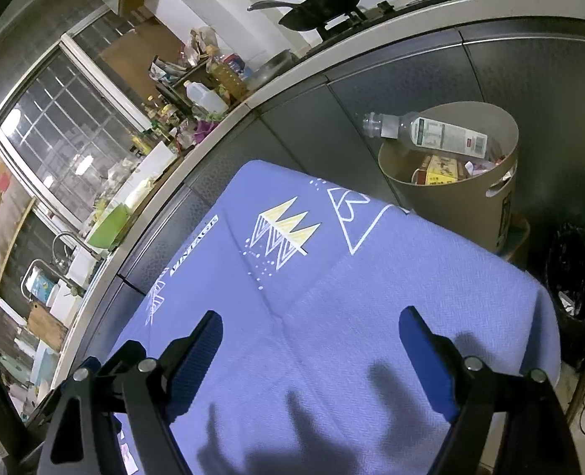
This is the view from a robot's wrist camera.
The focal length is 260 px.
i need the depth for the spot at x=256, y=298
From where the picture was taken, the spot at x=256, y=298 is about 287 millimetres away.

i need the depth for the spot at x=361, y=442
From where the picture was taken, the spot at x=361, y=442 is about 126 millimetres away.

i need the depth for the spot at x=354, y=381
From where the picture was taken, the spot at x=354, y=381 is about 161 millimetres away.

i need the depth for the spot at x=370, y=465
From where the picture was taken, the spot at x=370, y=465 is about 111 millimetres away.

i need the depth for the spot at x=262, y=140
From where the picture was taken, the spot at x=262, y=140 is about 926 millimetres away.

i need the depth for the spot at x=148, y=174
From where the picture was taken, the spot at x=148, y=174 is about 1144 millimetres away.

